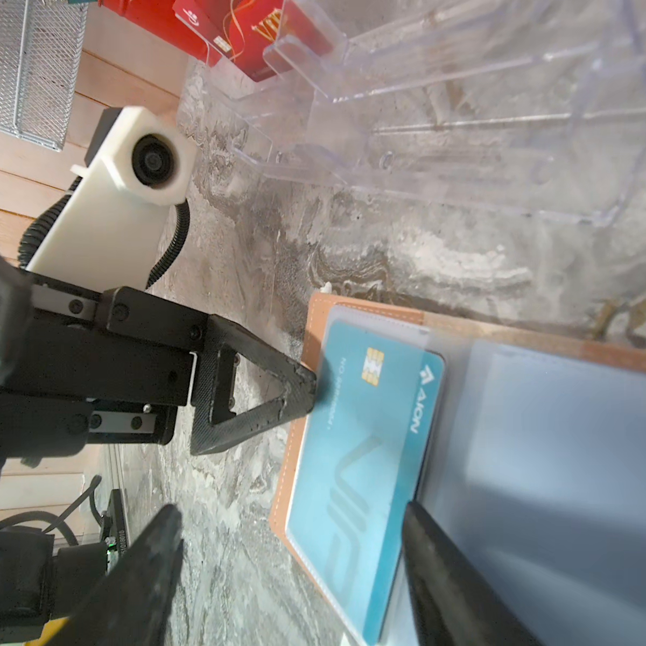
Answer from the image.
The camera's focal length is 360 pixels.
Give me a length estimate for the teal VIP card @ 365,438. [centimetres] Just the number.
9.3
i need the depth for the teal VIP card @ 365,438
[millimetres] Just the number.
125
